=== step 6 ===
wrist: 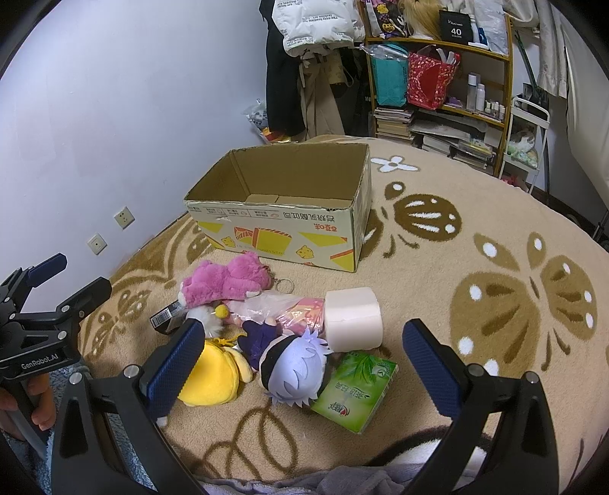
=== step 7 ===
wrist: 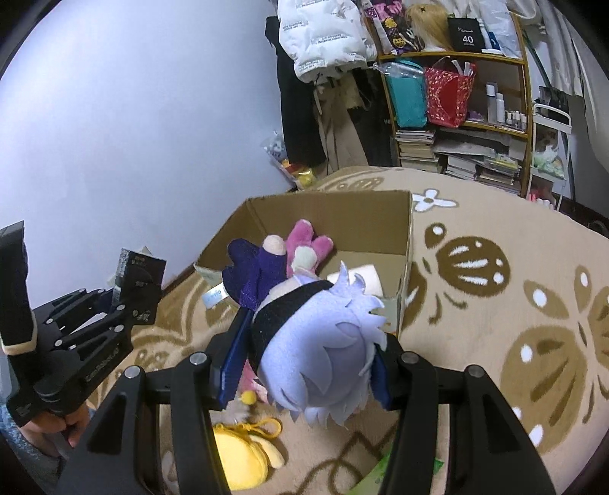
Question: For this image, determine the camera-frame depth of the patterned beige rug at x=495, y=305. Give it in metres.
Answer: 0.213 m

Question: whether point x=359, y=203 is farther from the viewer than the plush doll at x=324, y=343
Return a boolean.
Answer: true

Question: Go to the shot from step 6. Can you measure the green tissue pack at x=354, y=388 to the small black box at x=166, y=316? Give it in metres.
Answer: 0.230 m

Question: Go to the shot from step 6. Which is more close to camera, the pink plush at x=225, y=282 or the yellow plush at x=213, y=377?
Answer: the yellow plush

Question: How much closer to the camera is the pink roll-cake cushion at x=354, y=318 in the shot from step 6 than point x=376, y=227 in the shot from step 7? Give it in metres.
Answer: 0.103 m

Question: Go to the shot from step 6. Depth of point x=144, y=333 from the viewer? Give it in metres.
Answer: 0.286 m

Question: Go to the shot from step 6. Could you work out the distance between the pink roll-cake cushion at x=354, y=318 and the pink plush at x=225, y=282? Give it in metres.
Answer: 0.155 m

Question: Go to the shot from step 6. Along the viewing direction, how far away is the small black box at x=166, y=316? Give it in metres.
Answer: 0.247 m

